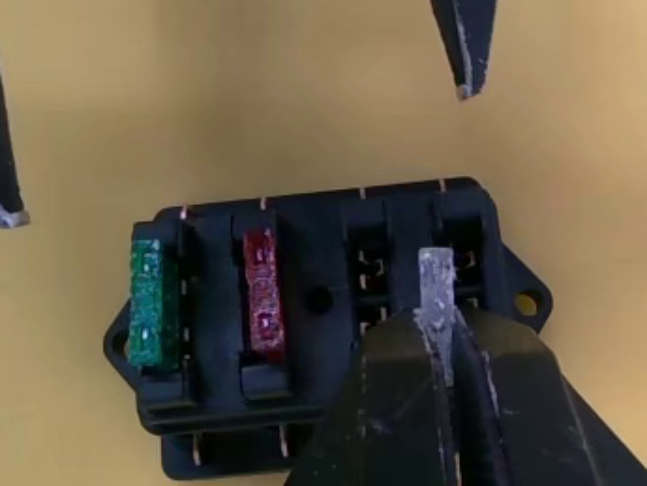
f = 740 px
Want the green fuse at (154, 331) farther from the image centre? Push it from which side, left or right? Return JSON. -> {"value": "right"}
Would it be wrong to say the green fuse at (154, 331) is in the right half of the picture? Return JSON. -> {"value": "yes"}
